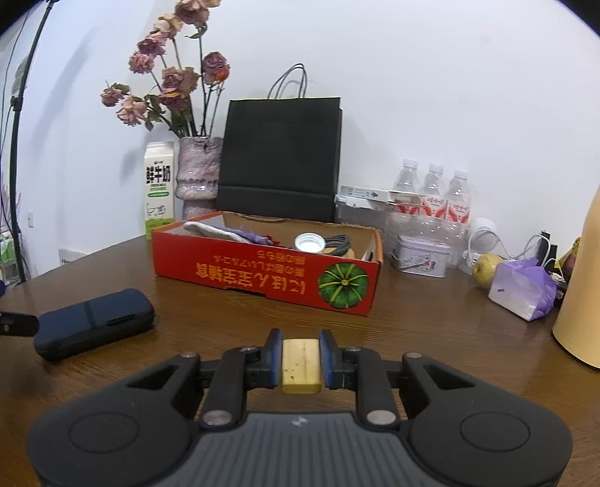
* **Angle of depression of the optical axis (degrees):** 14
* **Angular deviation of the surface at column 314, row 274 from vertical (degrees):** 2
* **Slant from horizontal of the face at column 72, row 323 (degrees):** 9
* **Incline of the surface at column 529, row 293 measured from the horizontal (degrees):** 79
